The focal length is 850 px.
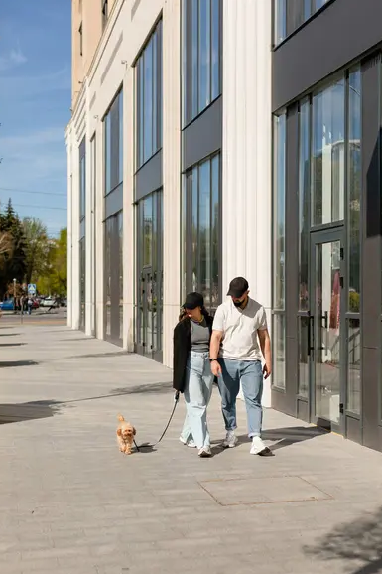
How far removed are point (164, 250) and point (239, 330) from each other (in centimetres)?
1142

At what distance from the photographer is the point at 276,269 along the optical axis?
1215 centimetres

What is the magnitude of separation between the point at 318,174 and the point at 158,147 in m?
11.1

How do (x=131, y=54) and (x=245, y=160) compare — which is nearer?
(x=245, y=160)

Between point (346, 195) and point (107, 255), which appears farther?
point (107, 255)

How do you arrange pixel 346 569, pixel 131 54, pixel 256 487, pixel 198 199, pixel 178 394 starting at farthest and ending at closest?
pixel 131 54 → pixel 198 199 → pixel 178 394 → pixel 256 487 → pixel 346 569

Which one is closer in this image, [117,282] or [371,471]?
[371,471]

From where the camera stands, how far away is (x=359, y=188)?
30.0 feet

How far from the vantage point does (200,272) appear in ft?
55.1

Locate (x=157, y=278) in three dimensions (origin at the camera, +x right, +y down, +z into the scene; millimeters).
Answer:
(-858, -214, 21579)

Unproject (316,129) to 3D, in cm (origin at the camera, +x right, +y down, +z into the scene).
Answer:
(158, -198, 1071)

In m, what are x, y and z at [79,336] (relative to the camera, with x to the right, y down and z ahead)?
(-4.81, 2.13, 36.71)

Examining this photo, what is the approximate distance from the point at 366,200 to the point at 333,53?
6.74ft

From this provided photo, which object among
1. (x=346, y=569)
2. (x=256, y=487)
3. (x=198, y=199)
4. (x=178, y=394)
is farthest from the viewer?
(x=198, y=199)

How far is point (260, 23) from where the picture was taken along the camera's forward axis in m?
12.7

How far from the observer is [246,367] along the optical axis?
862 centimetres

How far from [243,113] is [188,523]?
28.4 feet

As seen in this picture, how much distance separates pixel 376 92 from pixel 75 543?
18.3 feet

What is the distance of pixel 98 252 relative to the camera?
3419 centimetres

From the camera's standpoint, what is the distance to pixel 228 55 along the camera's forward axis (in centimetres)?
1418

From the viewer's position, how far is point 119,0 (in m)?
27.4

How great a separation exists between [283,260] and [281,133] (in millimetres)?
1810

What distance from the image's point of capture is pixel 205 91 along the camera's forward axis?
53.3ft
